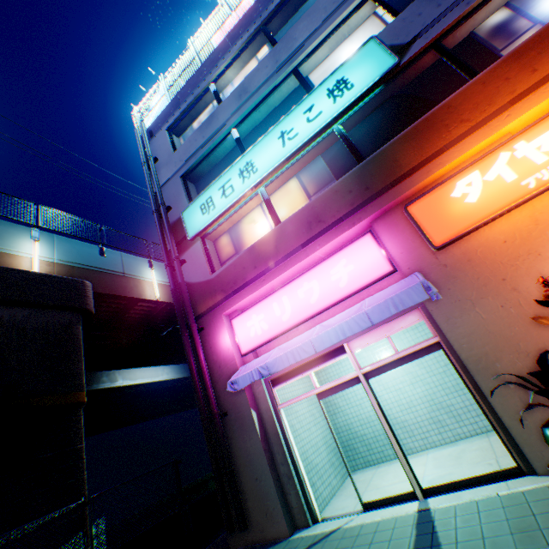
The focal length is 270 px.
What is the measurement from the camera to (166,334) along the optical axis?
1775cm

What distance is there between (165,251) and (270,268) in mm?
4355

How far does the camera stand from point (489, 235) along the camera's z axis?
5363 millimetres

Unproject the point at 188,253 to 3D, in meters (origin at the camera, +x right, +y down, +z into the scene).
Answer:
(-3.01, -0.73, 9.58)

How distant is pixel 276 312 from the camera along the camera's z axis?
7316 millimetres

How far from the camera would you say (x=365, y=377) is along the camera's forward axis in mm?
6195

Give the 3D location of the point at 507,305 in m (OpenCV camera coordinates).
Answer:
(4.25, 0.57, 5.01)

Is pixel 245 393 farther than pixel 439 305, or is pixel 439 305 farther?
pixel 245 393

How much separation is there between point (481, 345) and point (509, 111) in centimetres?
455

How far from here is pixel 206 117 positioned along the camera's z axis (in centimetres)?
1170

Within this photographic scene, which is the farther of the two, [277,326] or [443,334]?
[277,326]

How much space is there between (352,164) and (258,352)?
595cm

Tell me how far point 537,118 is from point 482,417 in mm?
7083

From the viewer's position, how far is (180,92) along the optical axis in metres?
12.1

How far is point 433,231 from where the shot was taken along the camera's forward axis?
5.73 metres

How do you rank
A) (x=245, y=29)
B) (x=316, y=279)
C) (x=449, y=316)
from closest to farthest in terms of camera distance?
(x=449, y=316)
(x=316, y=279)
(x=245, y=29)

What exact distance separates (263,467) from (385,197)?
6.98 m

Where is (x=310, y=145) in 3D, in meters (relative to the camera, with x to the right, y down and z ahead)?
(1.02, -3.70, 7.87)

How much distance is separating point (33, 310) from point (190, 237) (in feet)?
17.7

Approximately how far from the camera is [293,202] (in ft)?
27.6

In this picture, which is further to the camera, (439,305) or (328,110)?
(328,110)

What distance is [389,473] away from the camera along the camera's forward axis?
280 inches

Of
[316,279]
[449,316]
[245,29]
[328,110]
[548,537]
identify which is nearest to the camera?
[548,537]
